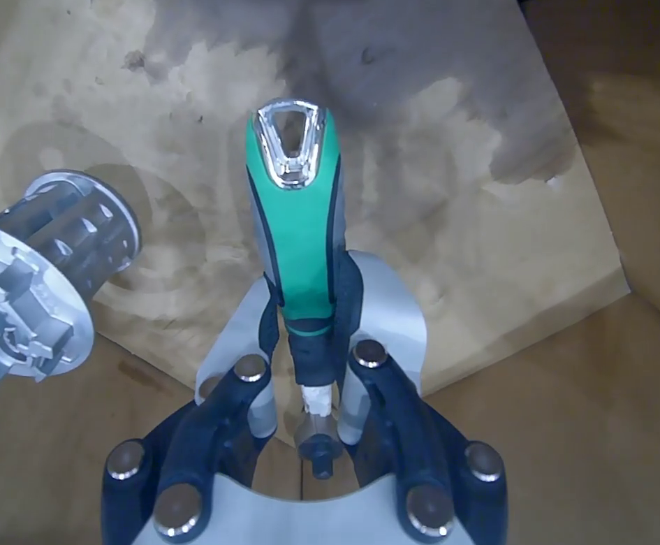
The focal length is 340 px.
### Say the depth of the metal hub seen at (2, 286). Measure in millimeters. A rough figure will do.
73 millimeters.

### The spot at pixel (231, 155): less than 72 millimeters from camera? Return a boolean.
False

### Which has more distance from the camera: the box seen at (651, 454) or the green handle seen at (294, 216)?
The box.

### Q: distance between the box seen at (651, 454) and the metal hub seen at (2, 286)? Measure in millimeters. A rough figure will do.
216 millimeters.

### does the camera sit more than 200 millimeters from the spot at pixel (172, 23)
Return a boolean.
False

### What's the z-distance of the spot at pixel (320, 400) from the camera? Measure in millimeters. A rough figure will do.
124 millimeters.

